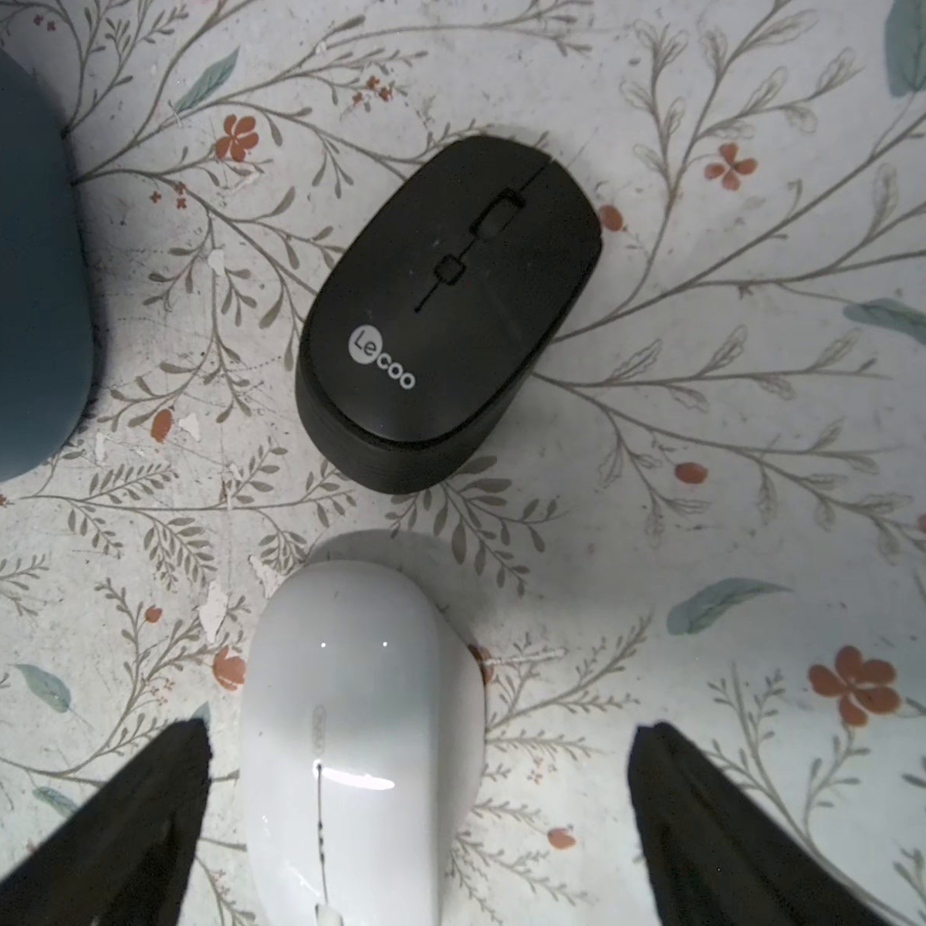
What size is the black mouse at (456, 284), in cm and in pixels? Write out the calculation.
Actual size ≈ 9.7 cm
Edge pixels: (334, 465), (545, 153)
Size in the image = √((545 - 334)² + (465 - 153)²) = 377 px
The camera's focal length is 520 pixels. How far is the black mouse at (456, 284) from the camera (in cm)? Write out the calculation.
Depth = focal length × actual size / size in the image = 520 × 9.7 / 377 = 13.4 cm
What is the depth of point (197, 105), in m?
0.179
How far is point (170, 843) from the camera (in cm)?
8.3
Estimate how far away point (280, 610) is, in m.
0.147
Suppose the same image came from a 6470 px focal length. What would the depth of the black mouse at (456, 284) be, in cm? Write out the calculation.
Depth = focal length × actual size / size in the image = 6470 × 9.7 / 377 = 166.5 cm
